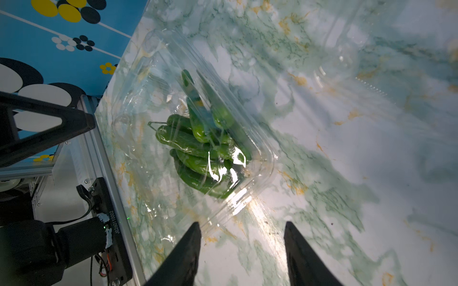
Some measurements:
### The container @ (x=201, y=157): how far in front of the fingers, along the direction the hand points in m? A rough figure will do. Format: JSON
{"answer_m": 0.09}

### The green pepper @ (x=177, y=121): how far in front of the fingers, along the direction the hand points in m? A rough figure will do. Format: JSON
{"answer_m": 0.12}

### You're looking through the wrist camera. How would you move to aim straight at the green pepper @ (x=177, y=121) in m? A rough figure will do. Format: JSON Count left and up as positive.
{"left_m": 0.07, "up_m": 0.02}

